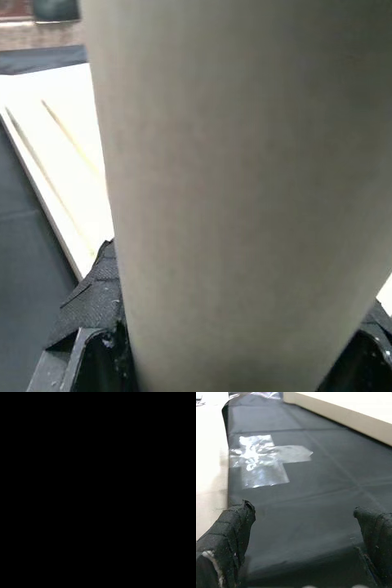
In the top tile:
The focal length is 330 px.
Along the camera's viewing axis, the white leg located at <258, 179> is 43 mm out.
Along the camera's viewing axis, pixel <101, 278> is 73 mm out.
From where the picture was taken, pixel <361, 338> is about 66 mm away.
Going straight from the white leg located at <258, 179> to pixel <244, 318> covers 26 mm.
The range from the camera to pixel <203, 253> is 50 mm.
